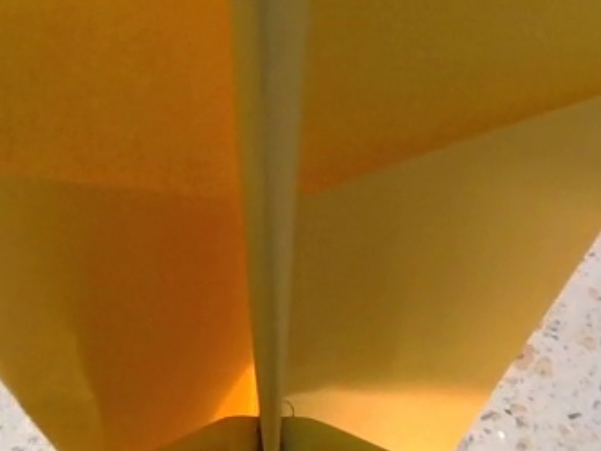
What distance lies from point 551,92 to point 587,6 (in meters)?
0.011

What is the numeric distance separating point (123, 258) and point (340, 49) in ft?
0.111

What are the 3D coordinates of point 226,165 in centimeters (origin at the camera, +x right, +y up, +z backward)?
(-0.8, 0.7, -7.6)

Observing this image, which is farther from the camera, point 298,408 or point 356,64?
point 298,408

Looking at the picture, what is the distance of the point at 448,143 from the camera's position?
7.8cm

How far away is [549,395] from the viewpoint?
0.133 meters

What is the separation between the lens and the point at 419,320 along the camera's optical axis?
97 millimetres

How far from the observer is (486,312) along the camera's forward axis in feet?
0.331

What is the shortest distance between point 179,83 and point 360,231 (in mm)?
26

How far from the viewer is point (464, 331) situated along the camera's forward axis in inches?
4.01

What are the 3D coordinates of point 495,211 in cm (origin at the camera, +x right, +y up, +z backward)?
(2.4, 0.2, -8.8)

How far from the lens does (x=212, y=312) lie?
87 mm

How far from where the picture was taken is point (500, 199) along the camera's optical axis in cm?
8.6

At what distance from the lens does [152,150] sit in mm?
75

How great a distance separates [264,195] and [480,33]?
30 millimetres

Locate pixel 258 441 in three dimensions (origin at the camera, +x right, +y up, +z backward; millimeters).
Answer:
(-5, -25, -83)

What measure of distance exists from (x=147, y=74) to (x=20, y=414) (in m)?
0.096

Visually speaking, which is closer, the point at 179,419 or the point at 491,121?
the point at 491,121

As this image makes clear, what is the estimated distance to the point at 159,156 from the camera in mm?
75

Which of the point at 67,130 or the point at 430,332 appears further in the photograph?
the point at 430,332

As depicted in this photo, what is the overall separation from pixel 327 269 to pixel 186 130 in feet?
0.077
